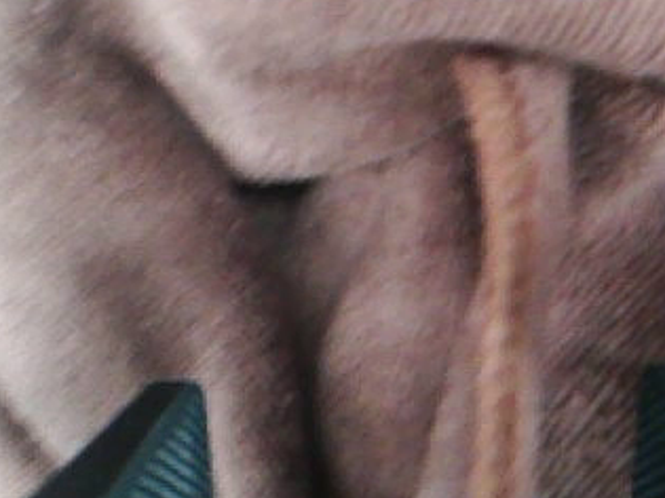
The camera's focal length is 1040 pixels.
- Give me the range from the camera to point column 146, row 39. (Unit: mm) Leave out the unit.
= 128
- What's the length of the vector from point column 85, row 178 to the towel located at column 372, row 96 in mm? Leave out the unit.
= 38
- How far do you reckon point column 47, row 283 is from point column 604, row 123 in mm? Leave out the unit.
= 72
